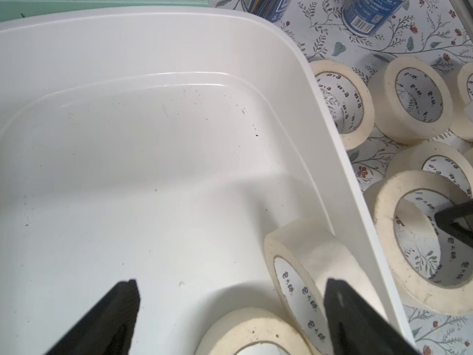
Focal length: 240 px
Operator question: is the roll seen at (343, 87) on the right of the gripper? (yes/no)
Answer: Yes.
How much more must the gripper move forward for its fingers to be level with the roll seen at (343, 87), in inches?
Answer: 11 in.
